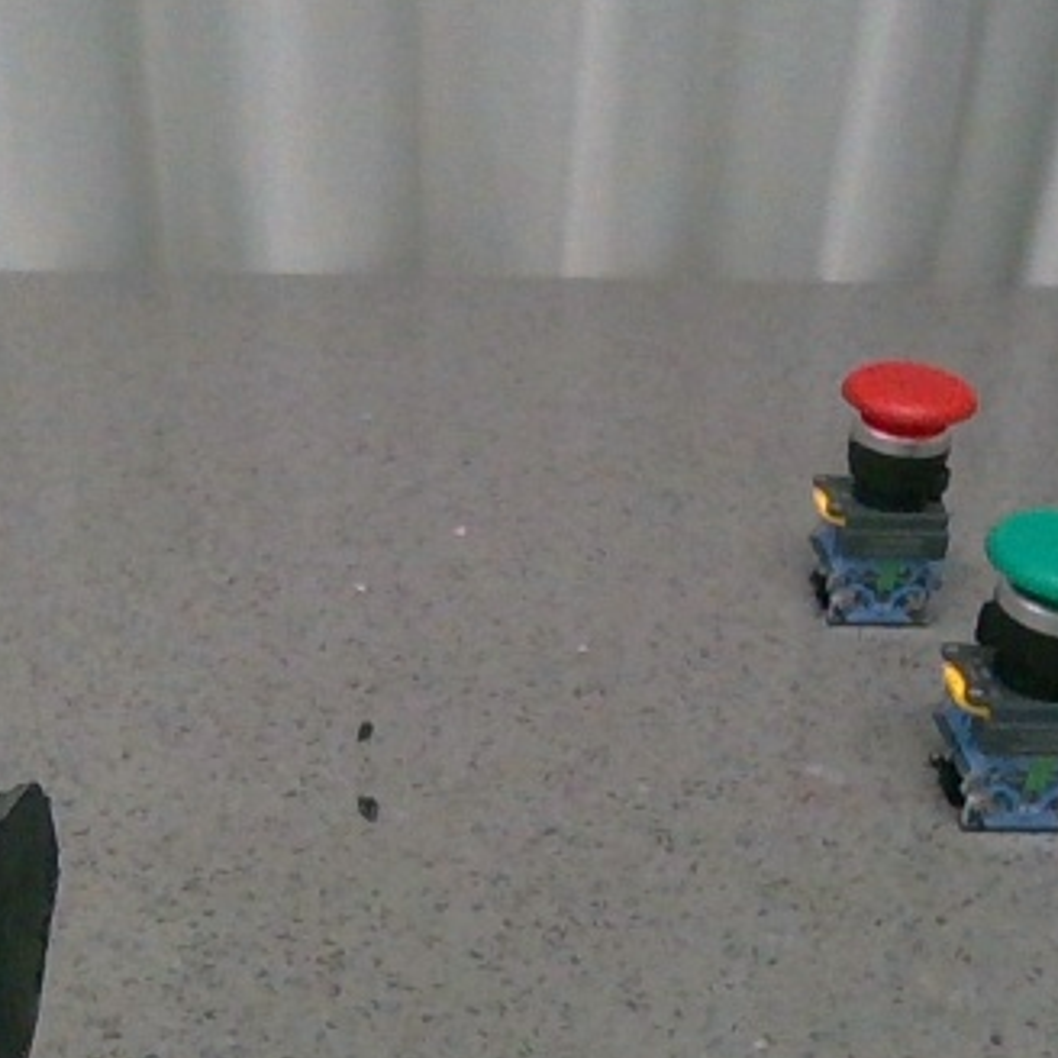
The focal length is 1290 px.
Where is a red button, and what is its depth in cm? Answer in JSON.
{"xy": [904, 398], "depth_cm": 37.0}
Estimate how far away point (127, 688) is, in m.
0.374
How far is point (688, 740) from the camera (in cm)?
35.3
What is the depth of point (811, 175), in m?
0.686
